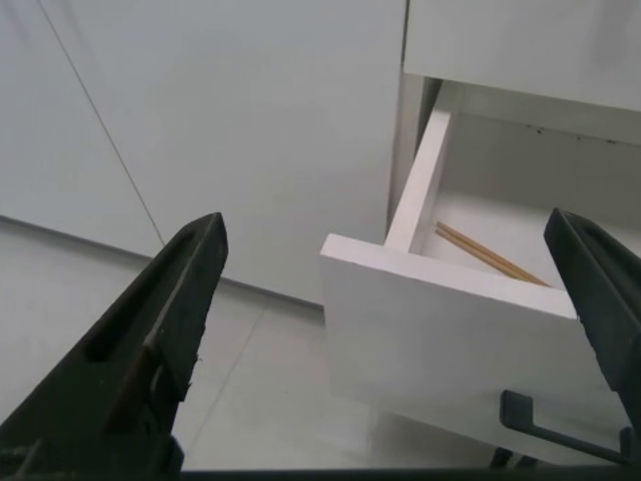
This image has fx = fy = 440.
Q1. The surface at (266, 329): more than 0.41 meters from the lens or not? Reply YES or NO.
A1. YES

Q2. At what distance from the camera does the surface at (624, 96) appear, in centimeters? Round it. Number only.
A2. 33

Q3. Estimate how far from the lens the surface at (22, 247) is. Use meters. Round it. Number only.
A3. 0.98

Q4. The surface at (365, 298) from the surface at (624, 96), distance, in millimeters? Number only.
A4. 265

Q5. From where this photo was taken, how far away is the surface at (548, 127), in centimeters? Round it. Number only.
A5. 58

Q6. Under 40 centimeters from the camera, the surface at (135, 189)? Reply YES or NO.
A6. NO

